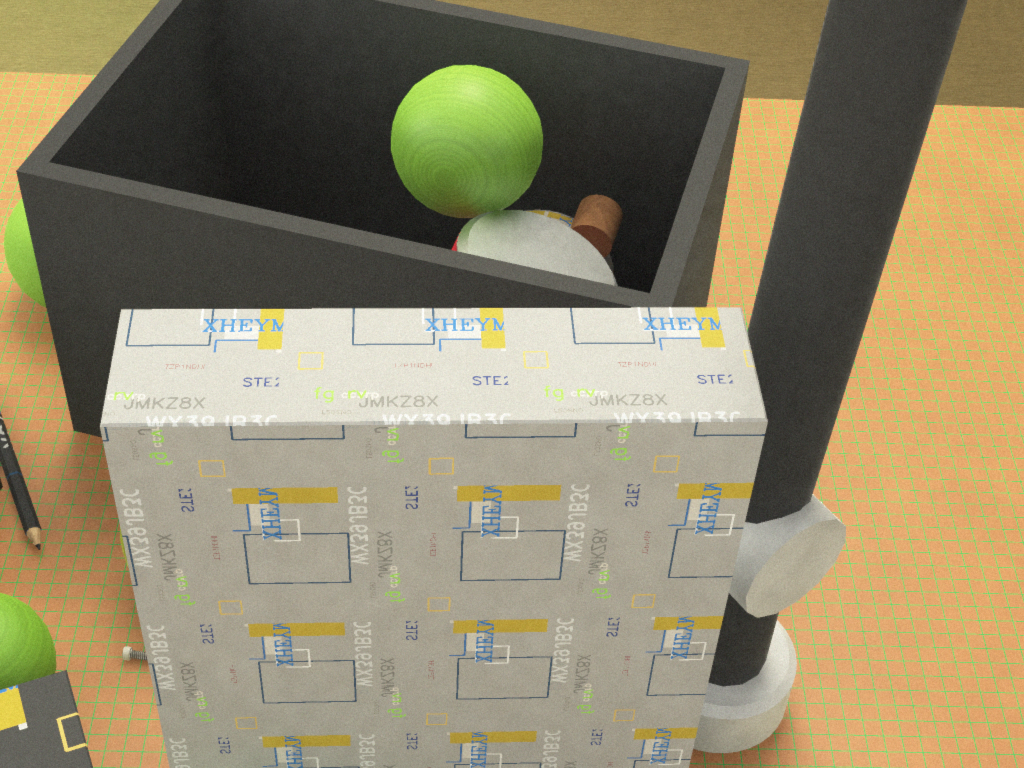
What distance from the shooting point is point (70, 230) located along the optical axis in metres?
0.727

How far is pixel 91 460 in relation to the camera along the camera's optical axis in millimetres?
816

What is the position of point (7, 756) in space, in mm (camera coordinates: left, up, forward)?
(197, -145, 618)

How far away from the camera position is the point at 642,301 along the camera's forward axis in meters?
0.667

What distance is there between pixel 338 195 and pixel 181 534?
441mm

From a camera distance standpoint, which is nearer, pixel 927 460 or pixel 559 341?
pixel 559 341

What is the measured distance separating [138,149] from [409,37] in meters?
0.153

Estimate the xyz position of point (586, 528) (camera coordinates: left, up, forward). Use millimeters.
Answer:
(-25, -48, 521)

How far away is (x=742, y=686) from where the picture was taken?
693mm

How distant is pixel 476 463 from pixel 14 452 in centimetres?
40.0

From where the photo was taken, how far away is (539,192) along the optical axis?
2.890 ft

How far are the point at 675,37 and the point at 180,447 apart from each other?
1.948m

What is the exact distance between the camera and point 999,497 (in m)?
0.826

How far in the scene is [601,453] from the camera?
0.495 m

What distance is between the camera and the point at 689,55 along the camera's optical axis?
800mm

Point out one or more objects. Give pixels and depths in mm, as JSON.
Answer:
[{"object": "box", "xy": [431, 529], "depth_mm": 517}]

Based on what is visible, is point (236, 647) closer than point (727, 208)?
Yes
